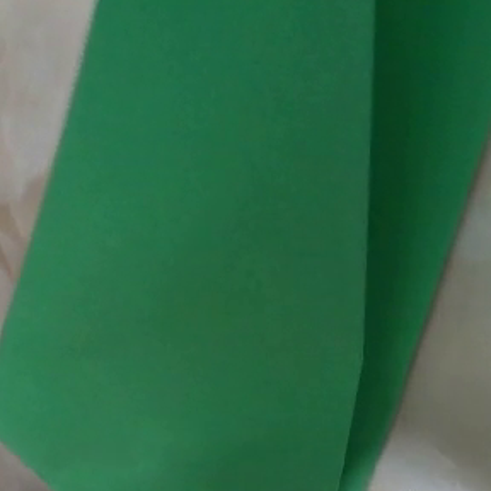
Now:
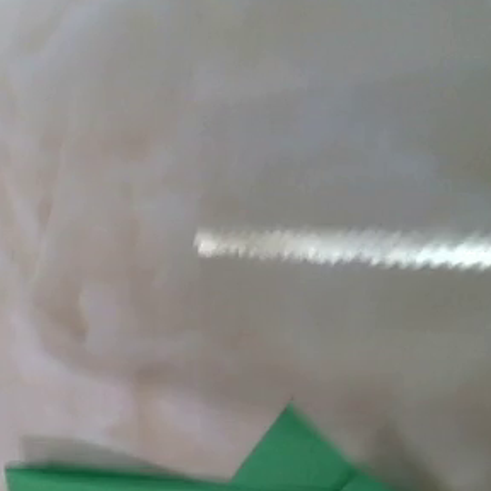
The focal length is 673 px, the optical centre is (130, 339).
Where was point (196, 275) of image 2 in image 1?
out of view
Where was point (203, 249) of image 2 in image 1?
out of view
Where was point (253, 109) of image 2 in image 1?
out of view
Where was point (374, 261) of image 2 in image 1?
out of view
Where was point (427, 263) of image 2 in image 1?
out of view
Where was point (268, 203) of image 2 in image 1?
out of view
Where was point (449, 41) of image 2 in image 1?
out of view
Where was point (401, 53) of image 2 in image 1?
out of view
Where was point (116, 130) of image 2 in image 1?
out of view
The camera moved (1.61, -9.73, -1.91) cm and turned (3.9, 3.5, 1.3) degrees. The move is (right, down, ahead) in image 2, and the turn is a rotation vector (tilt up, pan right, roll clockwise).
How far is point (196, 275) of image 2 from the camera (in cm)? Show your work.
Same point in image 1: out of view, so can't triangulate
Depth by eye ≈ 9.9 cm
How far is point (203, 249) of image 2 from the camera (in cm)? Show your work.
Same point in image 1: out of view, so can't triangulate
Depth by eye ≈ 9.7 cm
